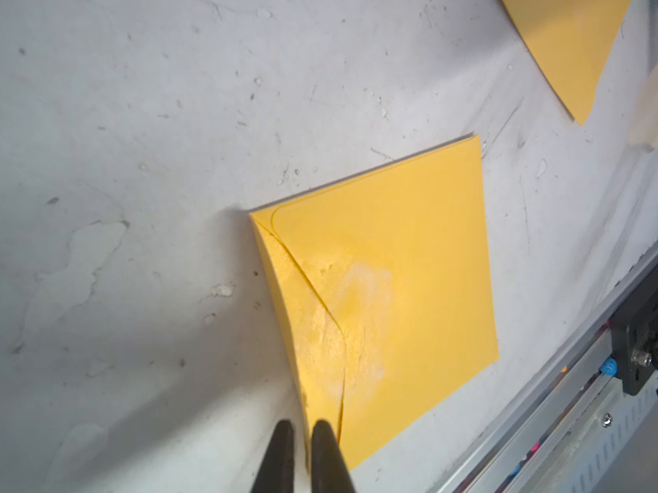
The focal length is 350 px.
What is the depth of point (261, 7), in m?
0.106
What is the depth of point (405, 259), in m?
0.144
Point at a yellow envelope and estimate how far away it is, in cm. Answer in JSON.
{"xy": [375, 246], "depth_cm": 13.6}
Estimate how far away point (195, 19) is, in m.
0.098
